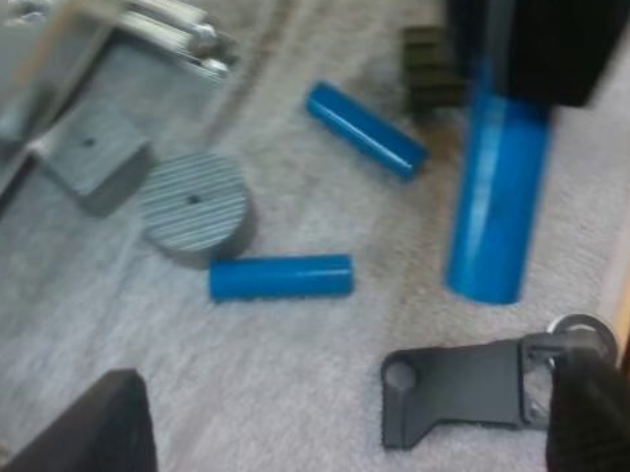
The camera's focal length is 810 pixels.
**Question:** The loose blue cylinder near (x=281, y=277) length? (Unit: m) Leave out the unit.
**Answer:** 0.06

**Question:** Jaw opening for the loose blue cylinder near (x=281, y=277)? (Unit: m) Leave out the unit.
**Answer:** 0.02

**Question:** How far apart are the loose blue cylinder near (x=281, y=277) and the grey disc near (x=196, y=208) in real space, point to point? (Unit: m) Leave out the unit.
**Answer:** 0.05

